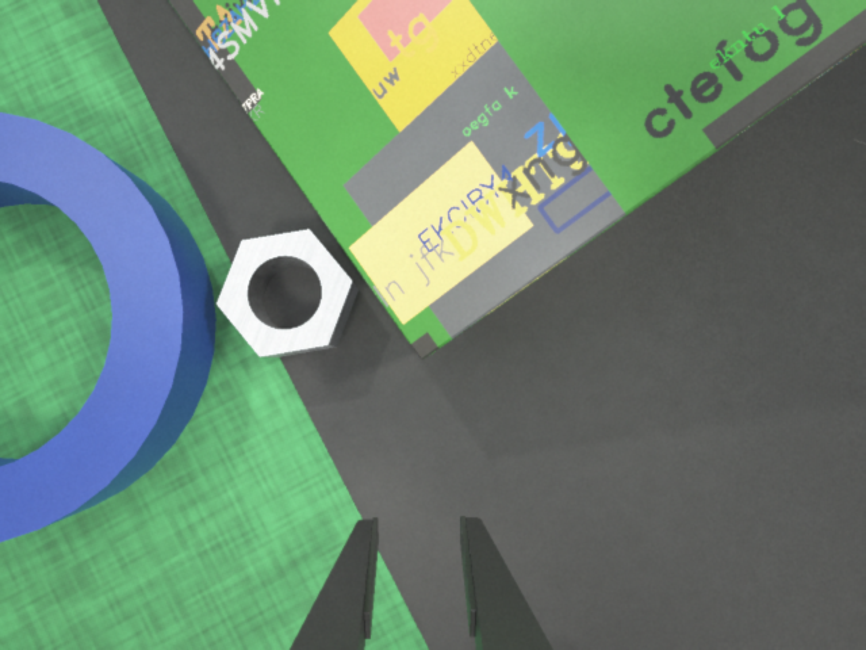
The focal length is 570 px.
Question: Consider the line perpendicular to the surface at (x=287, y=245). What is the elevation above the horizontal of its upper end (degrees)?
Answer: About 90°

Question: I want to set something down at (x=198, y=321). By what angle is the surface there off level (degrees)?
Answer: About 90°

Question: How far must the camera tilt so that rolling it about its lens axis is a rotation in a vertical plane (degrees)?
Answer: About 86°

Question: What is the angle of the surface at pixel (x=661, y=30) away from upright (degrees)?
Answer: About 65°

